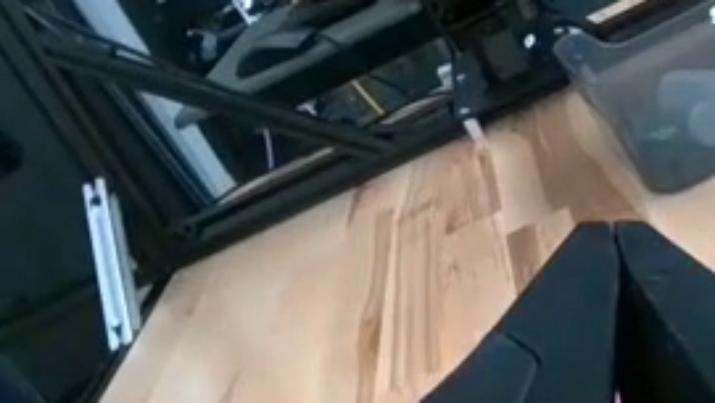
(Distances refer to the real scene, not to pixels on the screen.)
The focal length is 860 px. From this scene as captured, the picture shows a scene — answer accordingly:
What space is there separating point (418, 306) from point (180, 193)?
376mm

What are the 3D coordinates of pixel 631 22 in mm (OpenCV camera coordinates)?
(249, -163, 741)

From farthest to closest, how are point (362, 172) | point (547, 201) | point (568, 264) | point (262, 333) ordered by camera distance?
1. point (362, 172)
2. point (262, 333)
3. point (547, 201)
4. point (568, 264)

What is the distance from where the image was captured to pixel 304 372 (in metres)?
0.54

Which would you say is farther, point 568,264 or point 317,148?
point 317,148

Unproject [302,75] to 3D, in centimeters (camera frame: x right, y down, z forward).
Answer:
(-6.5, -16.1, 110.6)

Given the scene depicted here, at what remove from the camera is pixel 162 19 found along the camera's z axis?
3.77m

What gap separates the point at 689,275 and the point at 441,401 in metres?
0.03

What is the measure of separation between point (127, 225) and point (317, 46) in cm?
39.6

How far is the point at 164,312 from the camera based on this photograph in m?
0.75

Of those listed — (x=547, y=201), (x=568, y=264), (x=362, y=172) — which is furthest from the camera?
(x=362, y=172)

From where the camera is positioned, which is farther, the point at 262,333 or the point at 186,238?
the point at 186,238

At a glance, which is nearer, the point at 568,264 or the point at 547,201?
the point at 568,264

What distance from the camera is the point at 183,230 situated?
827 mm

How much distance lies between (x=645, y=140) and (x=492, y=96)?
280mm

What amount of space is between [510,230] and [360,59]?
23.42 inches

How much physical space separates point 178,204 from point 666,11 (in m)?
0.48

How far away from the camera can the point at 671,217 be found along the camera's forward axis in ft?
1.49

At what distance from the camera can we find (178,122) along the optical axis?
2.701 feet

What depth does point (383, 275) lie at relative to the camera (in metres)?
0.59

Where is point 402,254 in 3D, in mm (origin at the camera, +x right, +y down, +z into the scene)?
(33, 36, 604)

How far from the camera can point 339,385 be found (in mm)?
499

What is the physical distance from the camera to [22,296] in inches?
37.13
